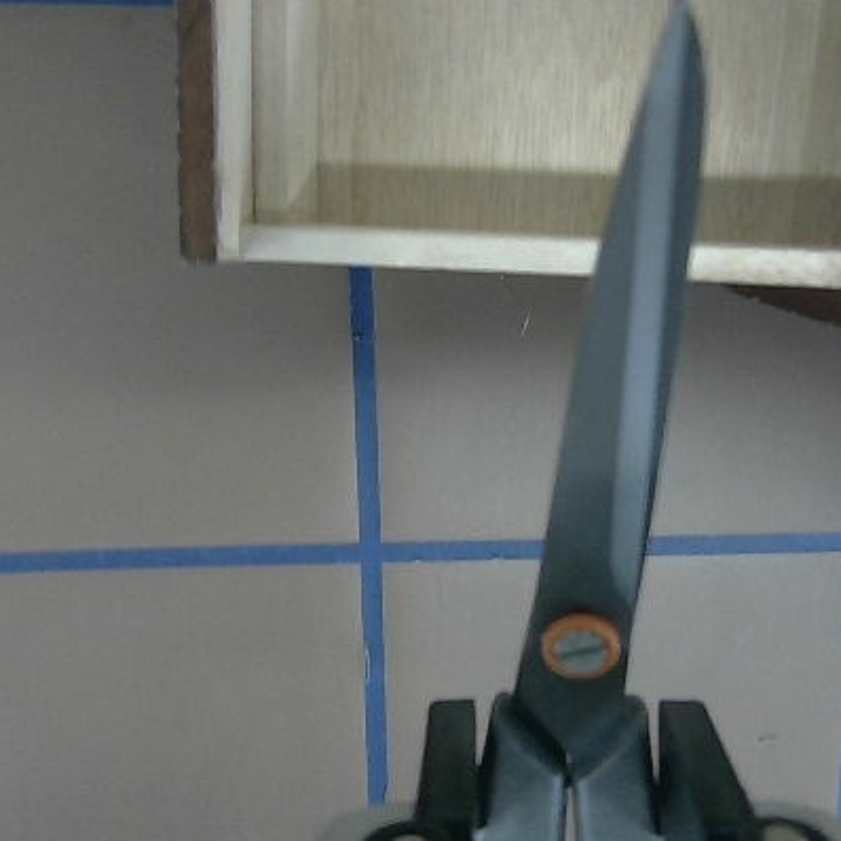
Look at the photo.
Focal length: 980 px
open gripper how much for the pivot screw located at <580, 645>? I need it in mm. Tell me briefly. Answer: 11 mm wide.
